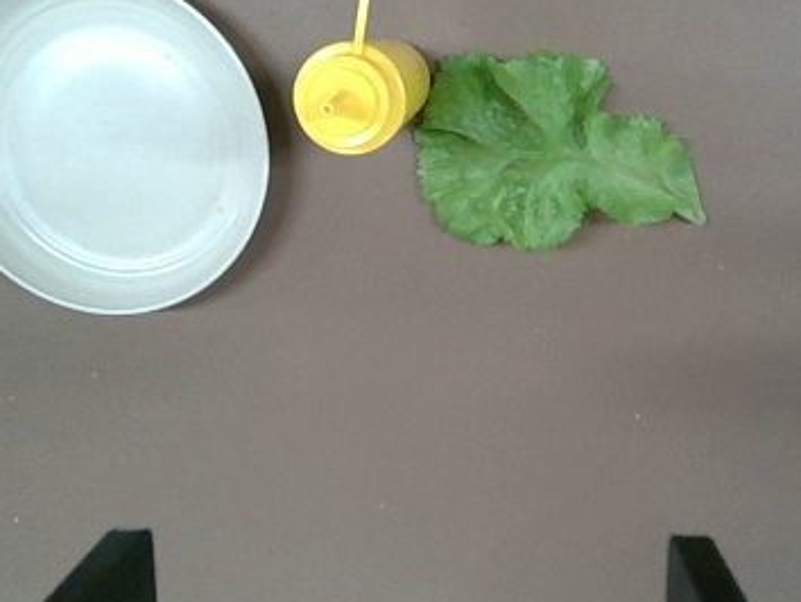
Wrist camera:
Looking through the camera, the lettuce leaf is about 49.8 cm away.
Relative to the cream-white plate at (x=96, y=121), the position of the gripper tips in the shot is lower.
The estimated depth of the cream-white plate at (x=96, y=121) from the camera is 51.2 cm.
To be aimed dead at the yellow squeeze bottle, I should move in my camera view up.
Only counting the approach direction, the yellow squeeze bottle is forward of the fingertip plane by 20.4 cm.
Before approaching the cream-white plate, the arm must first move 20.9 cm to the left and 8.7 cm up.
